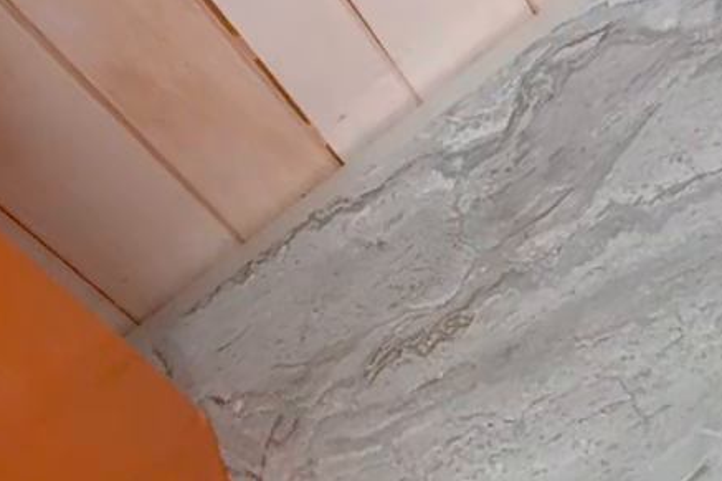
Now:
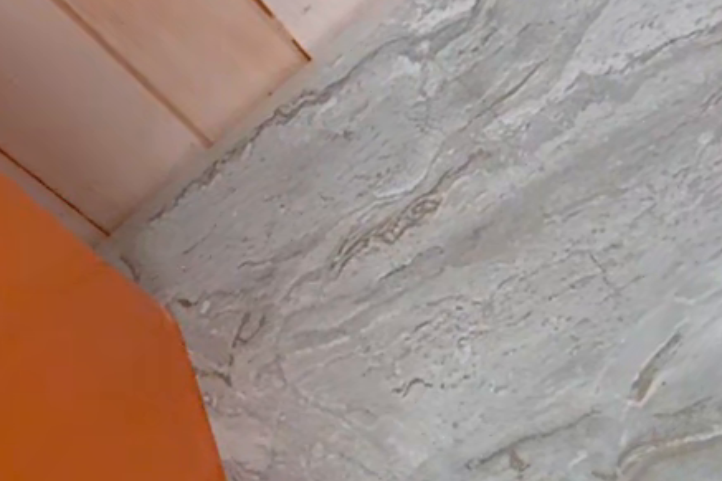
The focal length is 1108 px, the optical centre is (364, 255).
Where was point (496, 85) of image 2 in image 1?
[528, 206]
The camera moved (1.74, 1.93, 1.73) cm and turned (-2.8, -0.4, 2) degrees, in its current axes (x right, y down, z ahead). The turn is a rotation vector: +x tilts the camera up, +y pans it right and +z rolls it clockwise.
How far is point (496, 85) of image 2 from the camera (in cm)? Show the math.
Match in image 1: (528, 206)
Lens distortion: small, but non-square pixels can throw off triangulation
Depth: about 43.8 cm
